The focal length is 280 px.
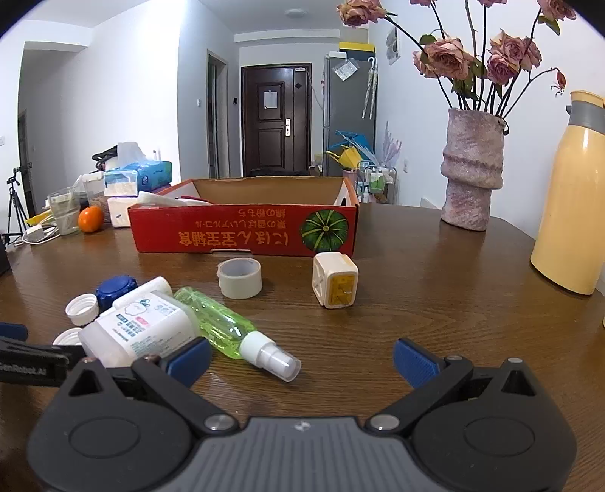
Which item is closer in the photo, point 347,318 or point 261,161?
point 347,318

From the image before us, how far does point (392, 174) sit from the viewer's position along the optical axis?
1.89m

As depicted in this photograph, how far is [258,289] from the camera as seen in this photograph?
288mm

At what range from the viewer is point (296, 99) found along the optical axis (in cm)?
398.3

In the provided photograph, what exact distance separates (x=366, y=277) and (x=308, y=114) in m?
4.59

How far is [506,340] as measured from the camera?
21.4 cm

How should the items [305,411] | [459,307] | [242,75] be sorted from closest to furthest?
[305,411]
[459,307]
[242,75]

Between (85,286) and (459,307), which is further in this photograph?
(85,286)

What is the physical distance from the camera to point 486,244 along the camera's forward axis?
16.93 inches

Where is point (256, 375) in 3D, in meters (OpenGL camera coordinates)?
(-0.034, -0.073, -0.192)

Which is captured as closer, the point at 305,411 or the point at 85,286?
the point at 305,411

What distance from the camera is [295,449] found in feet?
0.16

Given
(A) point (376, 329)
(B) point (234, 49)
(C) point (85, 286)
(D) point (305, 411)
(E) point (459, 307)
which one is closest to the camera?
(D) point (305, 411)

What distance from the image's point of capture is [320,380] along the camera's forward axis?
190 mm

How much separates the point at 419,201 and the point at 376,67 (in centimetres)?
191.6

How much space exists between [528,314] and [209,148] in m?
3.76

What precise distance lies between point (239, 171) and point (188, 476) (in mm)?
4850

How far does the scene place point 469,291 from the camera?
0.957ft

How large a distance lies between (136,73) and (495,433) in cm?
337.3

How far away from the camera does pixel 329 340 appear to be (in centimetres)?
22.7

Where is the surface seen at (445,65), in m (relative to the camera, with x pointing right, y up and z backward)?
(0.208, 0.303, -0.288)

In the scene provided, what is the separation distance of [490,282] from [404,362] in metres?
0.28

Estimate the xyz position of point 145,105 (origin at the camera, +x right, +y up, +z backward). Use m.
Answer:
(-1.617, 1.721, -2.161)
